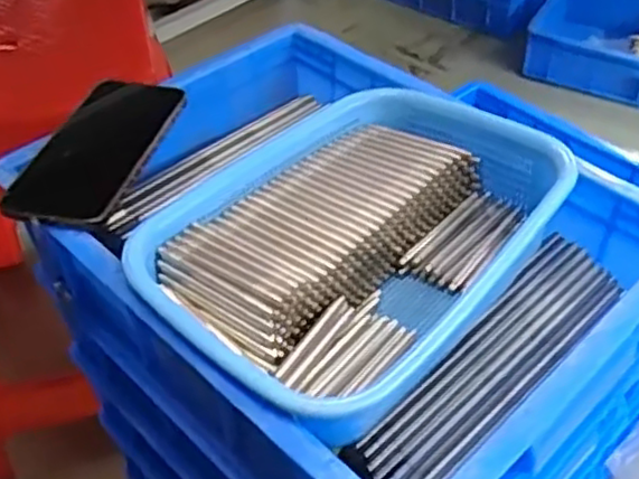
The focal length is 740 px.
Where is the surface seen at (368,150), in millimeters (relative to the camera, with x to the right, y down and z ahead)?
(38, -69, 577)

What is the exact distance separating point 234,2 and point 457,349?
1226 mm

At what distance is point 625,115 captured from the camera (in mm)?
1624

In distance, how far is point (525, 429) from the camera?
38.0 centimetres

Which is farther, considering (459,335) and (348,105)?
(348,105)

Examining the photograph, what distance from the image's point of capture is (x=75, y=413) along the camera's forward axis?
848 millimetres

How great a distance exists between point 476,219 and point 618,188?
4.01 inches

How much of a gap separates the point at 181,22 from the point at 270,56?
2.972 ft

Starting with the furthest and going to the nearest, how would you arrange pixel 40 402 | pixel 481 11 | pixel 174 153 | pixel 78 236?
pixel 481 11, pixel 40 402, pixel 174 153, pixel 78 236

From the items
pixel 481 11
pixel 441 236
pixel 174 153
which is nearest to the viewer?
pixel 441 236

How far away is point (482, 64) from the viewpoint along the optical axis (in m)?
1.68

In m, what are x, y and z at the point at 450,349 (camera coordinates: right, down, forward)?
(0.086, 0.072, 0.485)

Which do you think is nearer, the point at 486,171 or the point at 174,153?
the point at 486,171

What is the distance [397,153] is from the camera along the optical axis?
569mm

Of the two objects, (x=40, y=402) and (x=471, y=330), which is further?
(x=40, y=402)

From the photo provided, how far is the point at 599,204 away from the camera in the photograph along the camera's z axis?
0.52 meters

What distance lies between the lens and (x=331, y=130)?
58.7 cm

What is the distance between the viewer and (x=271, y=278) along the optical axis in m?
0.46

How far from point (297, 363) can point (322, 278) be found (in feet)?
0.20

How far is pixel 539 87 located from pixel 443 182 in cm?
118.9

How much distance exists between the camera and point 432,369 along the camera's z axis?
0.47 metres

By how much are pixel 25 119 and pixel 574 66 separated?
1157mm

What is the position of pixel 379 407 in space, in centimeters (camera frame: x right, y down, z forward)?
(3.6, 10.1, 44.5)
